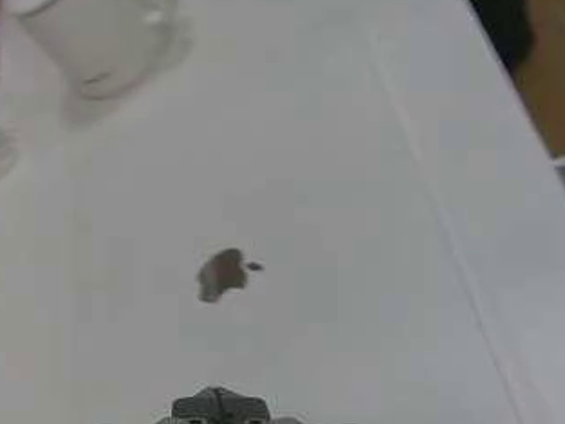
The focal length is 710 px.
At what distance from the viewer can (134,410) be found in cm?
36.1

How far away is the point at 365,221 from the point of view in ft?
1.17

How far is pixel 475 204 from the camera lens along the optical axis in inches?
13.64

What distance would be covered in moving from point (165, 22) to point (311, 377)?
31.7cm

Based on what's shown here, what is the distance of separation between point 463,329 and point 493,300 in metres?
0.02

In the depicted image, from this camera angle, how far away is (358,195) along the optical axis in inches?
14.48

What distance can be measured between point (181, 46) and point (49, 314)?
0.23 m

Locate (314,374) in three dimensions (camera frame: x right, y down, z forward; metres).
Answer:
(0.014, 0.073, 0.321)

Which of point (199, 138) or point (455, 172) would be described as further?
point (199, 138)

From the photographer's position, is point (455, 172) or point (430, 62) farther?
point (430, 62)

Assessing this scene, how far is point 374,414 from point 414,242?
82mm

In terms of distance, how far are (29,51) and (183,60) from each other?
0.781 ft

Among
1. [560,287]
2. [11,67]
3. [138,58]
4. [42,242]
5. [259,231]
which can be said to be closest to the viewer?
[560,287]

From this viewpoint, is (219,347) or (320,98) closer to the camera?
(219,347)

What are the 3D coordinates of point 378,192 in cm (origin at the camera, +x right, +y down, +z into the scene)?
(4.6, -0.9, 36.3)

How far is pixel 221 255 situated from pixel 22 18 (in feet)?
0.82

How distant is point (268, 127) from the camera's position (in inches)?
16.92

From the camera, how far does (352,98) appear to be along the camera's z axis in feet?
1.35

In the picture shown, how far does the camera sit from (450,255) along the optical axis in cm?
32.8

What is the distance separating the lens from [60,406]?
39.5cm

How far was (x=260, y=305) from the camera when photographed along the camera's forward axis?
14.00 inches

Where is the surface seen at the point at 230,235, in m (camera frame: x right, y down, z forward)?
(-0.030, 0.013, 0.393)

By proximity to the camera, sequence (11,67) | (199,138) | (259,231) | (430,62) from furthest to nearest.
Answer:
(11,67) > (199,138) > (430,62) > (259,231)
